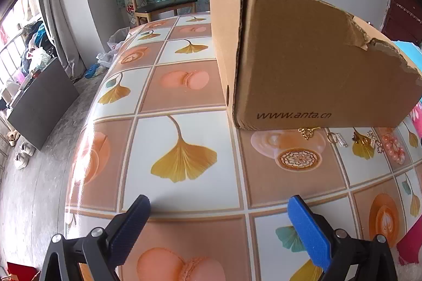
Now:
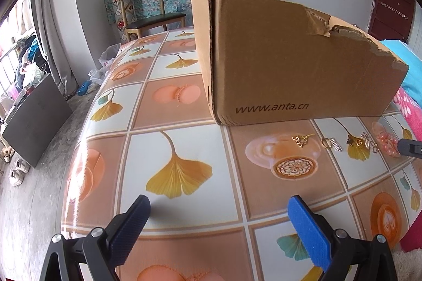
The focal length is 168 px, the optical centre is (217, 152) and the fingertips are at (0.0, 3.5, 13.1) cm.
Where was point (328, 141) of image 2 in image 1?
[333, 135]
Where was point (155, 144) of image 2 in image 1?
[161, 129]
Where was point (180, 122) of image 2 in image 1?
[188, 107]
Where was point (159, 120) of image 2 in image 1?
[166, 104]
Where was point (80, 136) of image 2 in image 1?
[86, 118]
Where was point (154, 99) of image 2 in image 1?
[162, 83]
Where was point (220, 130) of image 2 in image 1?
[227, 118]
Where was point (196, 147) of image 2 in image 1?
[202, 133]
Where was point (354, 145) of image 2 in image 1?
[359, 143]
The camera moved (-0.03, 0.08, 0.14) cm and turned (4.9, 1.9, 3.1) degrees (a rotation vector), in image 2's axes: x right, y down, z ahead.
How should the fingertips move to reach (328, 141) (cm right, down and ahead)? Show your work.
Same point in image 1: (333, 135)
Lens distortion: too large to triangulate
Depth ≈ 14.7 cm
Right of the camera ≈ 11.6 cm
Down from the camera ≈ -1.2 cm
From the fingertips = (right, down, depth) − fingertips = (11.6, -1.2, 14.7) − (0.0, 3.5, 13.1) = (11.6, -4.7, 1.6) cm
If I closed now, would that point be between the fingertips? no
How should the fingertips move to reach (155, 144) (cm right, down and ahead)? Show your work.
Same point in image 1: (161, 129)
Lens distortion: small
With the camera's turn undone = (161, 129) rotated by (-4.9, -1.9, -3.1) degrees = (154, 147)
Disparity in y = 147 − 144 = 3 px, too small to triangulate
Depth ≈ 14.5 cm
Right of the camera ≈ -5.6 cm
Down from the camera ≈ -0.7 cm
From the fingertips = (right, down, depth) − fingertips = (-5.6, -0.7, 14.5) − (0.0, 3.5, 13.1) = (-5.6, -4.2, 1.4) cm
If I closed now, would that point be between the fingertips? no
